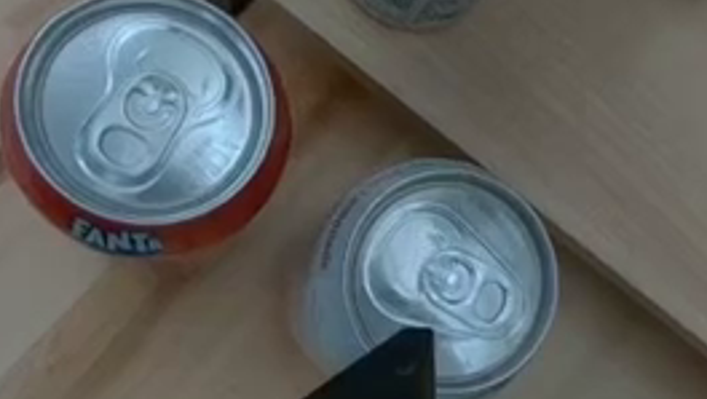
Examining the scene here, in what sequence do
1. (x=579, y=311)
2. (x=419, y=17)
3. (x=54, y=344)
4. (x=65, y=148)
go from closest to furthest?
(x=65, y=148) < (x=419, y=17) < (x=54, y=344) < (x=579, y=311)

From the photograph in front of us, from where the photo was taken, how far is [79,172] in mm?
202

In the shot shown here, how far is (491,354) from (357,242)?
4.3 cm

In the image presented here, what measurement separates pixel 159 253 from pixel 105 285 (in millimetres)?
111

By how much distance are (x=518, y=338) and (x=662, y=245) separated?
121 millimetres

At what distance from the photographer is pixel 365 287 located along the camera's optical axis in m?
0.209

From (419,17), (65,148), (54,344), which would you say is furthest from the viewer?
(54,344)

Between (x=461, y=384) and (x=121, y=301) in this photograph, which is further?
(x=121, y=301)

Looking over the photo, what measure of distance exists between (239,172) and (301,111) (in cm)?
13.1

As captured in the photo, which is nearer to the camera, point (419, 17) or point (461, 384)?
point (461, 384)

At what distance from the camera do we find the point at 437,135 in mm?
300

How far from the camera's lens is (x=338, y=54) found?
0.299m

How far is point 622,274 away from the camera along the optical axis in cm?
30.3

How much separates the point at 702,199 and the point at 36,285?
238mm

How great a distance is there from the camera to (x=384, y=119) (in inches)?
13.38

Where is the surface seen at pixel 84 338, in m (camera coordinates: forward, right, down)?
(0.311, -0.089, 0.047)

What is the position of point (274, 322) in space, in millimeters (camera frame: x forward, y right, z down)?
(321, -27, 45)

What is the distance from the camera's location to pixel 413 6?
27.7 cm

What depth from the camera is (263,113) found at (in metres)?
0.210

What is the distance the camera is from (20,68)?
0.663 feet

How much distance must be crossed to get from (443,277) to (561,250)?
0.146 metres

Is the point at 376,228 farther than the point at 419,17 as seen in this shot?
No

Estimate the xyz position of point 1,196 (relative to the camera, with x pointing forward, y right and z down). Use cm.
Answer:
(31.4, -11.5, -0.1)
